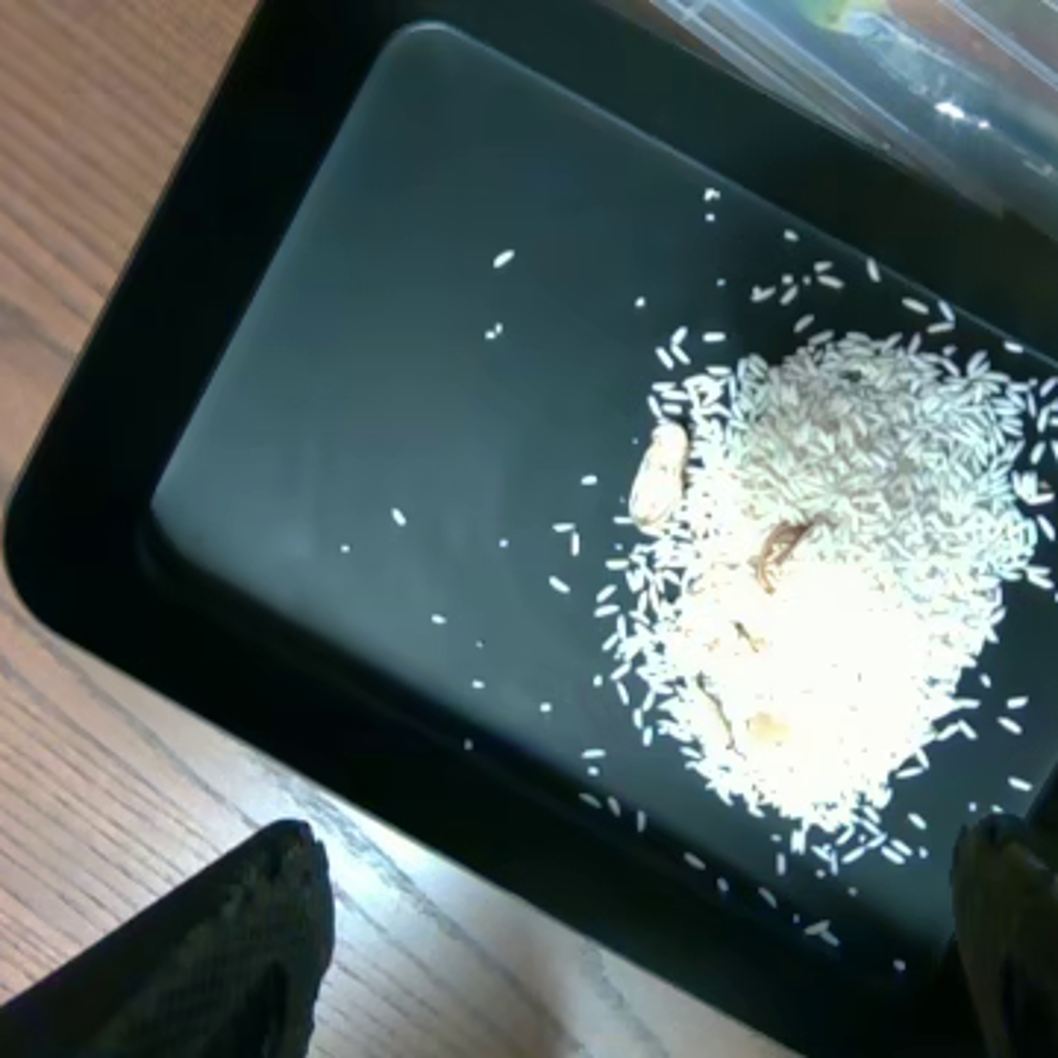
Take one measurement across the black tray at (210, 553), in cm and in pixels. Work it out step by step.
True size ≈ 18.9 cm
Edges: (472, 864), (869, 157)
Size in the image = √((869 − 472)² + (864 − 157)²) = 811 px
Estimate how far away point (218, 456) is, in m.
0.26
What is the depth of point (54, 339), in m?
0.26
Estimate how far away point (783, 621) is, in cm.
24.9
